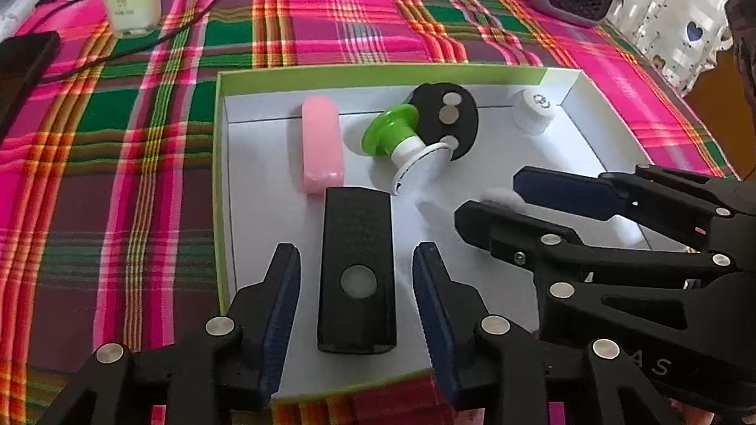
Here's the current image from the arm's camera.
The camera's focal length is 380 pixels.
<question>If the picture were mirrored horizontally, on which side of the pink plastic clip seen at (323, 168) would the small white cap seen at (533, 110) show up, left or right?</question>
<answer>Left.</answer>
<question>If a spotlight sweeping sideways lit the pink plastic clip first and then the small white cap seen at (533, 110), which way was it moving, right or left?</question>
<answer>Right.</answer>
